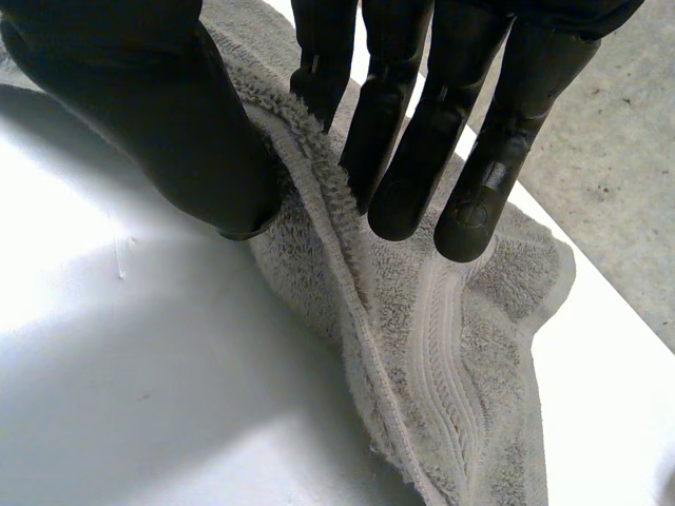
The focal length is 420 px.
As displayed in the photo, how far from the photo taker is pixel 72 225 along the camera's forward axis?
148 mm

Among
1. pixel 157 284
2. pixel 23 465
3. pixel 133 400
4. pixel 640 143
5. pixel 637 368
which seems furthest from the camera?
pixel 640 143

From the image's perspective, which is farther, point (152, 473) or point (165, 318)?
point (165, 318)

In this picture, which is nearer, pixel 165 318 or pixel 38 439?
pixel 38 439

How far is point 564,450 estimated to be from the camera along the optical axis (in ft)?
0.80

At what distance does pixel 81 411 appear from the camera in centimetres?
11.6

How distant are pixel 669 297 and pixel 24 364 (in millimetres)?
690

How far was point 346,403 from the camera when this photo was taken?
0.17 m

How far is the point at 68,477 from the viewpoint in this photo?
0.348 feet

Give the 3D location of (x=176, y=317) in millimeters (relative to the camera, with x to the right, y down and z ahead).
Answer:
(-57, 25, 151)

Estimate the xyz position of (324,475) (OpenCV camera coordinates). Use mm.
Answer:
(-3, 81, 148)

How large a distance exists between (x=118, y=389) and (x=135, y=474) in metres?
0.03

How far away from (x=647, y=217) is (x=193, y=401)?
63.0cm

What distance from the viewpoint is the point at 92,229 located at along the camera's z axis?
152 millimetres

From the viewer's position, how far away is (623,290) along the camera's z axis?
1.901ft

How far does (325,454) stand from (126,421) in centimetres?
7.1

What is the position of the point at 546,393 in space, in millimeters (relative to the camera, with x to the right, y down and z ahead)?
(141, 95, 273)

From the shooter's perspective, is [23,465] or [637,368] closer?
[23,465]

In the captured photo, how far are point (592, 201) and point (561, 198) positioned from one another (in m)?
0.04

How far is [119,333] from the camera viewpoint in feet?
0.45

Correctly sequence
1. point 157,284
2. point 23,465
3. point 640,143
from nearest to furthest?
1. point 23,465
2. point 157,284
3. point 640,143

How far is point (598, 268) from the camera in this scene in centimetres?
59.5

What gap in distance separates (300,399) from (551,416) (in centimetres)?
18.6
